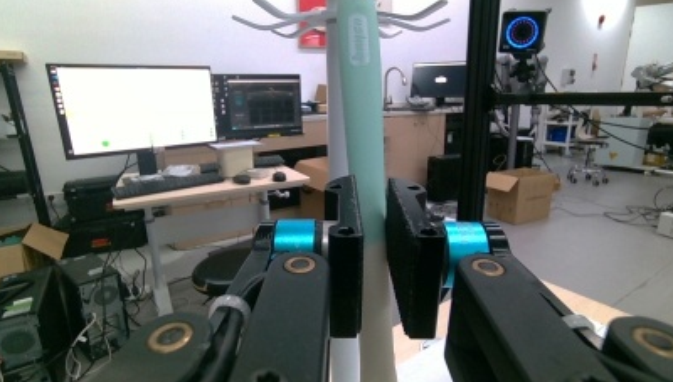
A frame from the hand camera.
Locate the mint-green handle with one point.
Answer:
<362, 116>
